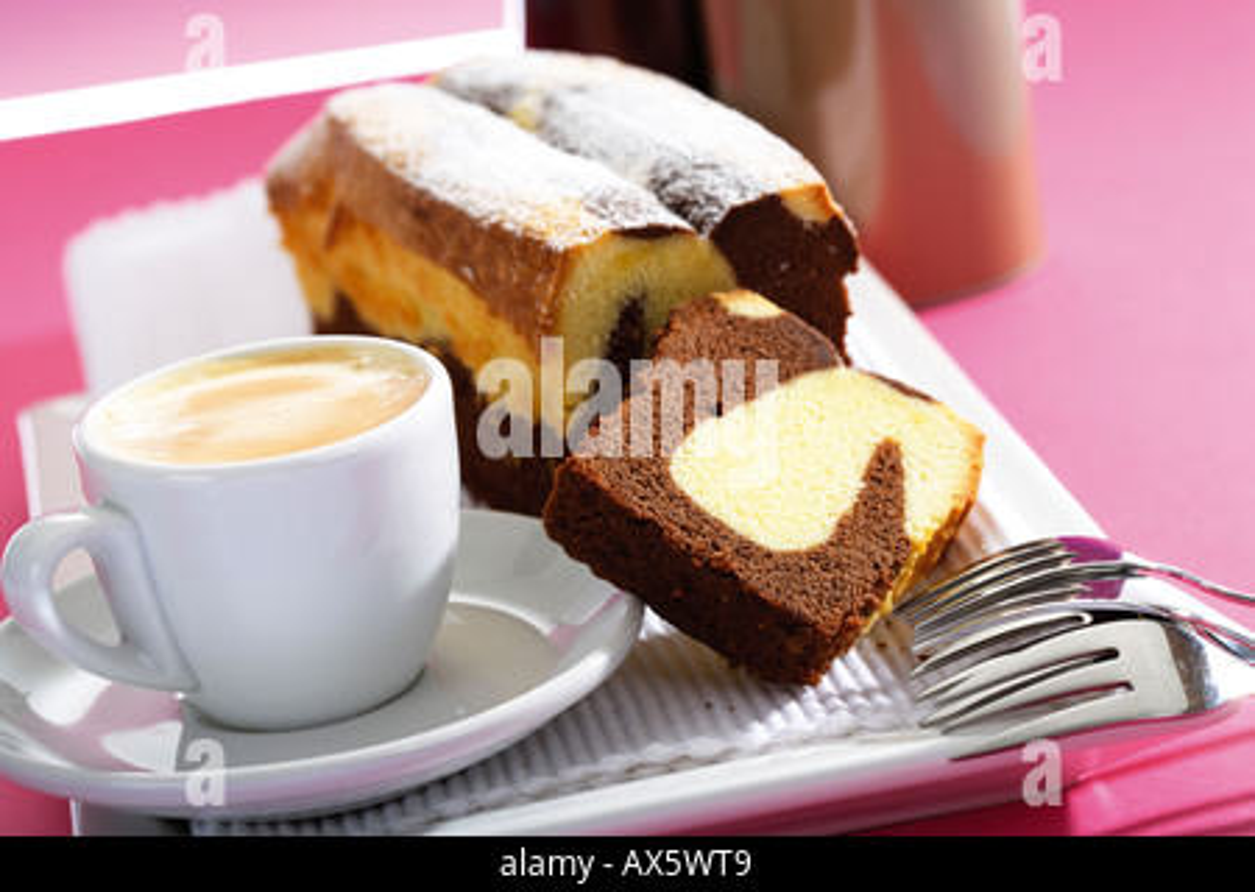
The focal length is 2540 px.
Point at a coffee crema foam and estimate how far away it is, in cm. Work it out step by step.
Pixel: (257, 405)
Endpoints: (87, 433), (425, 377)
Size in pixels = √((425 − 87)² + (433 − 377)²) = 343 px
True size ≈ 6.5 cm
Depth = focal length × true size ÷ size in pixels = 2540 × 6.5 ÷ 343 = 48.1 cm
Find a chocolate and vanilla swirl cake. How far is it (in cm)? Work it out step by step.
Pixel: (548, 232)
Endpoints: (285, 232), (849, 227)
Size in pixels = √((849 − 285)² + (232 − 227)²) = 564 px
True size ≈ 12.9 cm
Depth = focal length × true size ÷ size in pixels = 2540 × 12.9 ÷ 564 = 58.1 cm
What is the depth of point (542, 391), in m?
0.557
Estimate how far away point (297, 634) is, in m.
0.465
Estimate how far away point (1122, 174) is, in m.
0.793
